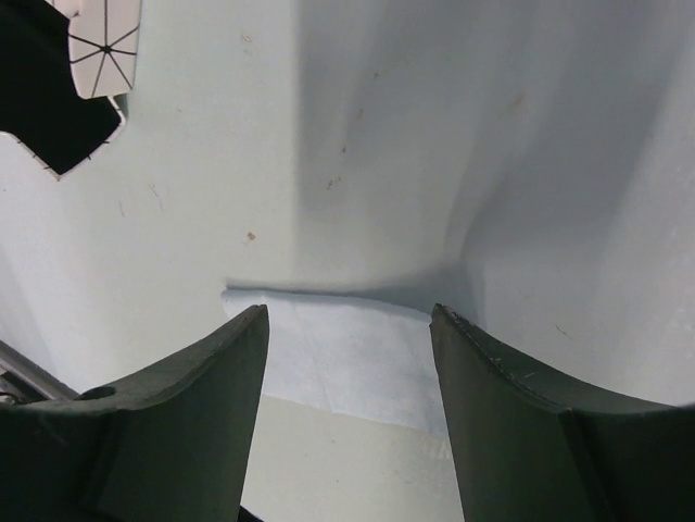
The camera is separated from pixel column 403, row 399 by 199 mm.
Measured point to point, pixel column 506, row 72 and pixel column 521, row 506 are 112 mm apart.
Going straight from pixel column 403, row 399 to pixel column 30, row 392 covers 492 mm.
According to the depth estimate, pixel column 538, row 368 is 88 mm from the camera.
